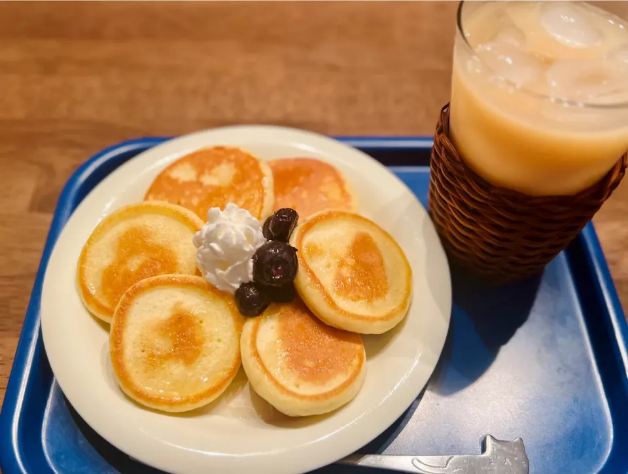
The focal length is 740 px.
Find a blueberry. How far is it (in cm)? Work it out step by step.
Pixel: (275, 263)
Edges: (256, 282), (292, 246)
Size in the image = √((292 − 256)² + (282 − 246)²) = 51 px
Physical size ≈ 2.2 cm
Distance from the camera = focal length × physical size ÷ size in the image = 740 × 2.2 ÷ 51 = 31.9 cm
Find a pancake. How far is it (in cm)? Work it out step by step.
Pixel: (174, 342)
Edges: (159, 409), (191, 276)
Size in the image = √((191 − 159)² + (409 − 276)²) = 137 px
Physical size ≈ 5.9 cm
Distance from the camera = focal length × physical size ÷ size in the image = 740 × 5.9 ÷ 137 = 31.9 cm
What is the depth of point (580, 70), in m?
0.298
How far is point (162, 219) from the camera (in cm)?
34.8
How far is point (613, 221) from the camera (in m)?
0.410
